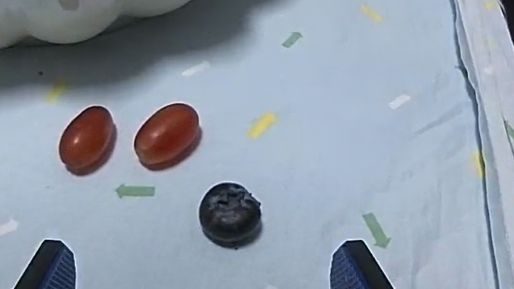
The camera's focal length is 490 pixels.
Query: Estimate, in the real 3D scene, the distance from the scalloped white bowl seen at (72, 17) to the blue cloth seen at (352, 64).
[a] 5 in
[b] 3 in
Result: [a]
Query: What's the depth of the blue cloth seen at (352, 64) in this frame?
[a] 21 in
[b] 9 in
[c] 14 in
Result: [b]
Query: how far away is the blueberry seen at (232, 214) from the camera in this shot
[a] 4 in
[b] 6 in
Result: [b]
Query: Find the depth of the scalloped white bowl seen at (72, 17).
[a] 3 in
[b] 8 in
[c] 5 in
[d] 2 in
Result: [b]
